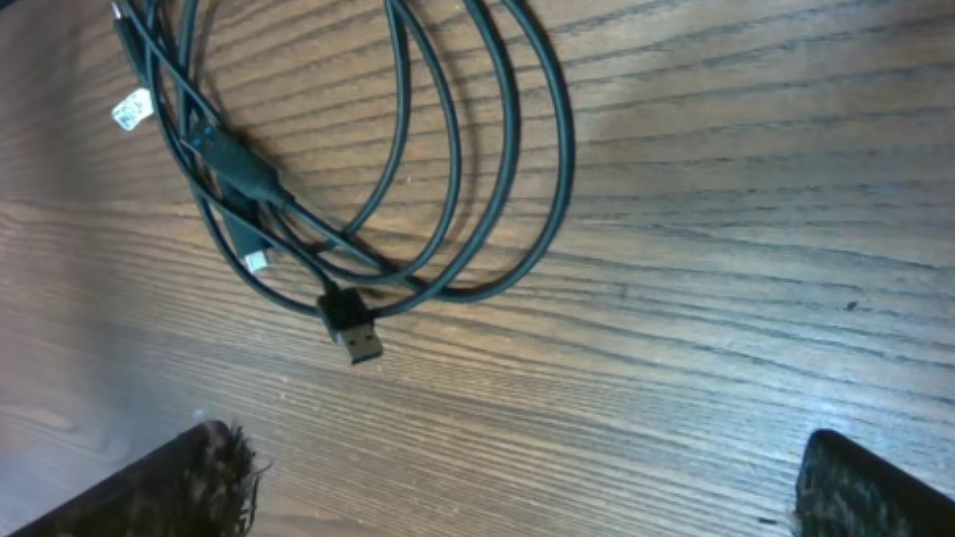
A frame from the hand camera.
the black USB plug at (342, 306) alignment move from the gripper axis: 7.0 cm left and 5.3 cm down
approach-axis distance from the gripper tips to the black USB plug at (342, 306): 12.9 cm
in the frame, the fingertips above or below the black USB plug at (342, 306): below
